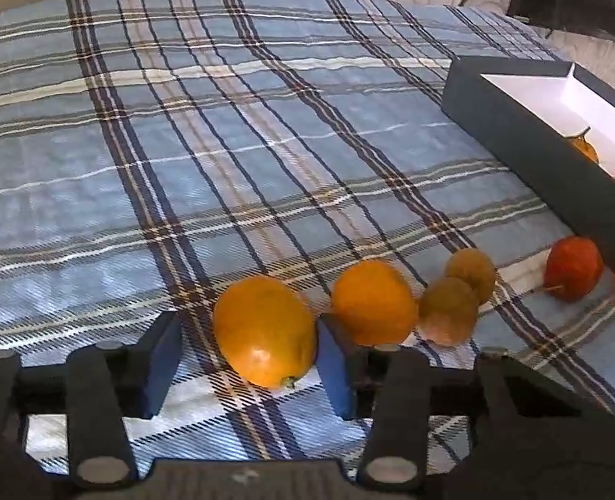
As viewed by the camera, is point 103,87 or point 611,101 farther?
point 611,101

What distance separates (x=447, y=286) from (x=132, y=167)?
0.154 metres

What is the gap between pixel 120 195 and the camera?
0.208 m

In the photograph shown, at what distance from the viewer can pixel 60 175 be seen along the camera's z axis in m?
0.209

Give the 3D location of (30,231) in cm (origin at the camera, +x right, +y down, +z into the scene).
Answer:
(-11.6, -0.6, 18.2)

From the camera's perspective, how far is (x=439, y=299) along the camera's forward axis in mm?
180

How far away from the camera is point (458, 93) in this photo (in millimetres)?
310

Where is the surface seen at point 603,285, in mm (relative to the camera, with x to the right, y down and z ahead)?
(159, 21, 226)

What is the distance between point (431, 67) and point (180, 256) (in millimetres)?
298

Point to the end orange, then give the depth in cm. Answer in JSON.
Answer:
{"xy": [265, 328], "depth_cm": 14.7}

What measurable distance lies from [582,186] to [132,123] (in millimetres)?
253

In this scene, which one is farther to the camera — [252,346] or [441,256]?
[441,256]

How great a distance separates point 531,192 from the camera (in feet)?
0.905

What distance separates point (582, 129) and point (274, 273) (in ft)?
1.044

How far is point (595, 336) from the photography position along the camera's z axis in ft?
0.647

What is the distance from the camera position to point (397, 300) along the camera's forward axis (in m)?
0.163

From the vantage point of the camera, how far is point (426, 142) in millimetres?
289

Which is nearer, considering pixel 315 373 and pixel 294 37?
pixel 315 373
